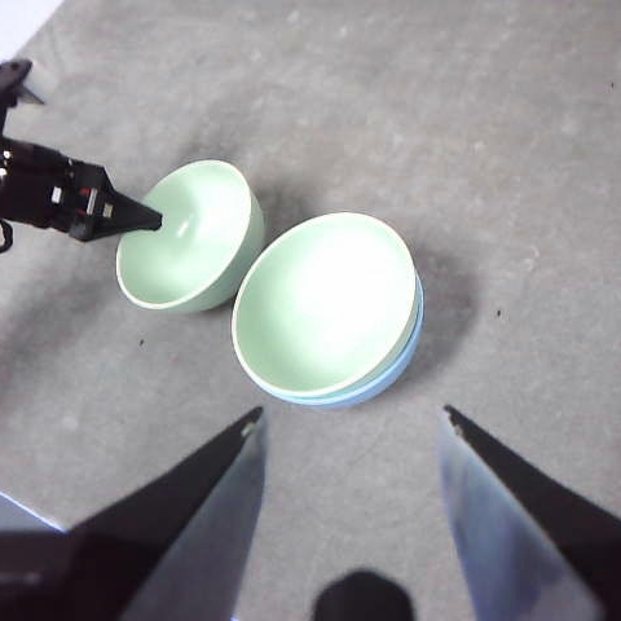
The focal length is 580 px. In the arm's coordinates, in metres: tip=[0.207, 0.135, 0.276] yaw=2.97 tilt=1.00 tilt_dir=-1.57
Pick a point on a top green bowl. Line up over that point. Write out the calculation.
Top green bowl: at (325, 304)
Going straight down, the gripper lands at: (465, 618)
Offset right in the picture ~ -0.080 m
Offset up in the picture ~ 0.206 m
Picture right, in the arm's axes = (cos(yaw), sin(yaw)) = (cos(2.97), sin(2.97)) = (-0.985, 0.171)
Picture up, in the arm's axes = (-sin(yaw), cos(yaw)) = (-0.171, -0.985)
Move = offset right * picture right + offset up * picture up = -0.080 * (-0.985, 0.171) + 0.206 * (-0.171, -0.985) = (0.044, -0.217) m
Goal = tip + move = (0.207, 0.135) + (0.044, -0.217) = (0.251, -0.082) m
Distance to move = sqrt(0.044**2 + (-0.217)**2) = 0.221 m
Lined up to begin with (within 0.02 m)? 0.221 >= 0.02, so no
